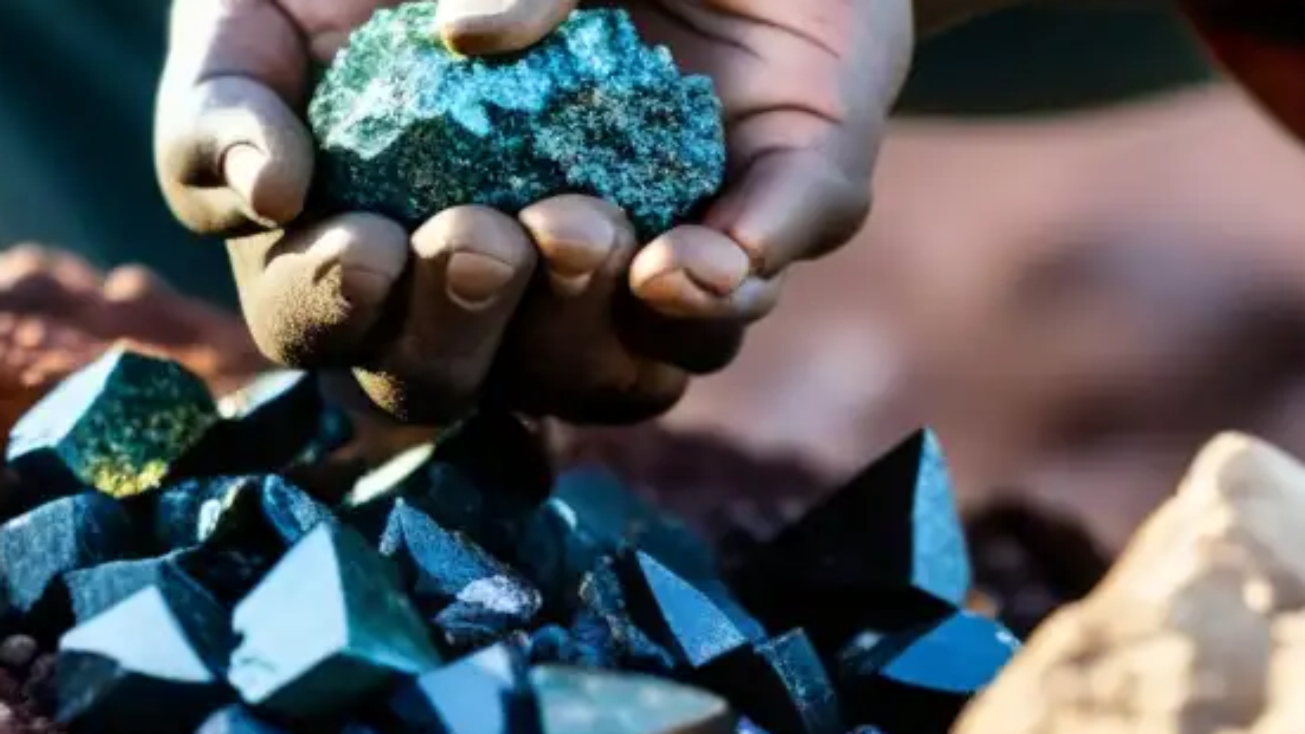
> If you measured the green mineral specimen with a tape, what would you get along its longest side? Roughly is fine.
roughly 7cm
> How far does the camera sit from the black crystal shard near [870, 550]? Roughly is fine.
roughly 73cm
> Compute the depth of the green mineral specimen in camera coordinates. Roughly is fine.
roughly 68cm
